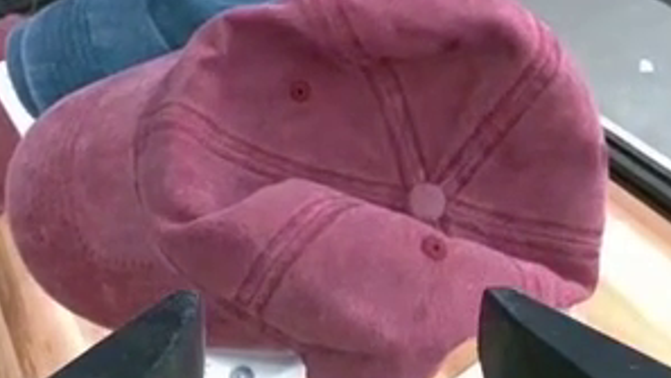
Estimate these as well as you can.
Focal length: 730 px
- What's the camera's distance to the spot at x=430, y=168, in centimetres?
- 30.7 cm
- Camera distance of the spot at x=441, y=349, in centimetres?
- 24.9 cm
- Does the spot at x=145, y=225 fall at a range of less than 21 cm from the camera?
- no
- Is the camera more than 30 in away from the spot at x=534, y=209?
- no
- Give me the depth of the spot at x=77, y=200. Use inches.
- 11.4 in
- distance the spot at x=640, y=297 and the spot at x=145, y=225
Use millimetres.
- 311 mm
